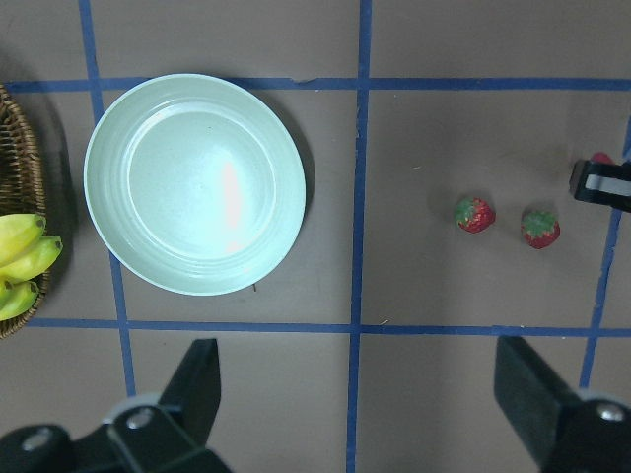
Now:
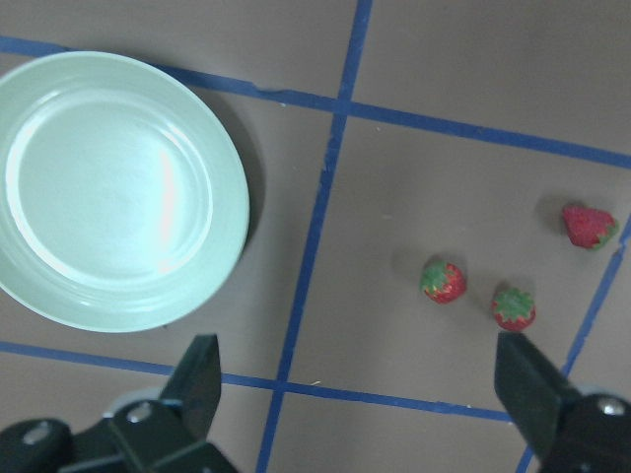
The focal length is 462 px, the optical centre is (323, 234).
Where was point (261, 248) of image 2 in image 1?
[319, 211]
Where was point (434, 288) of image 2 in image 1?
[466, 219]
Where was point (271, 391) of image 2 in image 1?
[349, 334]
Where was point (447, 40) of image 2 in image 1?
[439, 14]
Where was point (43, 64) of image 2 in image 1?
[139, 93]
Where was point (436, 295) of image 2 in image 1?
[468, 224]
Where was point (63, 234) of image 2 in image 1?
[166, 223]
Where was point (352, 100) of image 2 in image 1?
[370, 76]
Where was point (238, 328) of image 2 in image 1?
[310, 282]
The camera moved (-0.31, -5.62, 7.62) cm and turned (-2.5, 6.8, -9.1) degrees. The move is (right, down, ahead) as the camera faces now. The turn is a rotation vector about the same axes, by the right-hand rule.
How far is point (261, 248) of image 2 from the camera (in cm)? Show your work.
Match in image 1: (319, 211)
Lens distortion: small
Corrected for the turn = (319, 211) rotated by (2.5, -6.8, 9.1) degrees = (269, 186)
Parallax in y = 186 − 248 = -62 px
Pixels from centre = 186 − 234 = -48 px
Depth = (focal length × move down − pixels from centre × move ahead) ÷ parallax = (462 × (-5.62) − (-48) × 7.62) ÷ (-62) = (-2596.44 − (-365.76)) ÷ (-62) = -2230.68 ÷ (-62) = 36.0 cm
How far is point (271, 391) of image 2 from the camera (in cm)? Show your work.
Match in image 1: (349, 334)
Lens distortion: small
Corrected for the turn = (349, 334) rotated by (2.5, -6.8, 9.1) degrees = (280, 312)
Parallax in y = 312 − 391 = -79 px
Pixels from centre = 312 − 234 = 78 px
Depth = (focal length × move down − pixels from centre × move ahead) ÷ parallax = (462 × (-5.62) − 78 × 7.62) ÷ (-79) = (-2596.44 − 594.36) ÷ (-79) = -3190.8 ÷ (-79) = 40.4 cm
